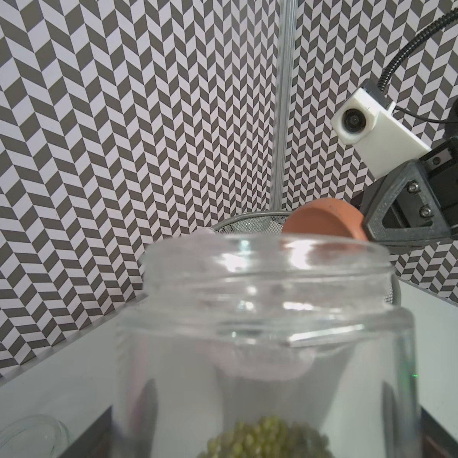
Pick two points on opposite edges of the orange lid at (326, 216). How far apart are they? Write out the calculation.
Real size: about 5.4 cm
Edge pixels: (291, 213), (362, 220)
Size in pixels = sqrt((362 - 291)^2 + (220 - 213)^2) = 71 px
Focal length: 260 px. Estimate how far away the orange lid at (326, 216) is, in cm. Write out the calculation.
Distance from the camera = focal length * real size / size in pixels = 260 * 5.4 / 71 = 19.8 cm
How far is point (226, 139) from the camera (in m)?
0.611
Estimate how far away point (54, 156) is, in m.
0.378
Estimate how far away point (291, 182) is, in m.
0.815
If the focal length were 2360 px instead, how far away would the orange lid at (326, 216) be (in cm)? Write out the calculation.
Distance from the camera = focal length * real size / size in pixels = 2360 * 5.4 / 71 = 179.5 cm
